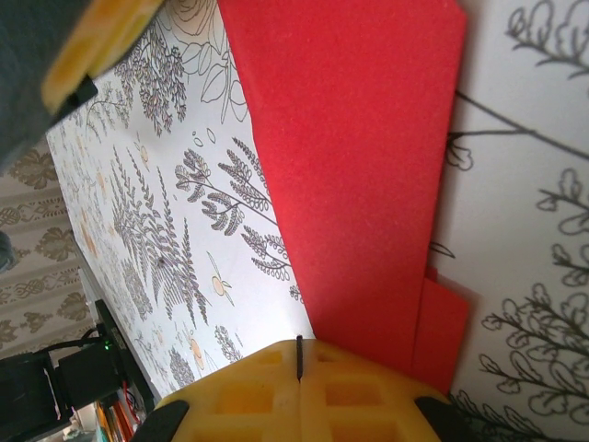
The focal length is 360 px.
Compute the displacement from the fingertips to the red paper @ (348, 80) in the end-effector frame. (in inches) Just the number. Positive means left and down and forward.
(-0.3, -2.7, -0.2)

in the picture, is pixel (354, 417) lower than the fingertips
yes

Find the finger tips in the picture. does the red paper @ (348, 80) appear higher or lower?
higher

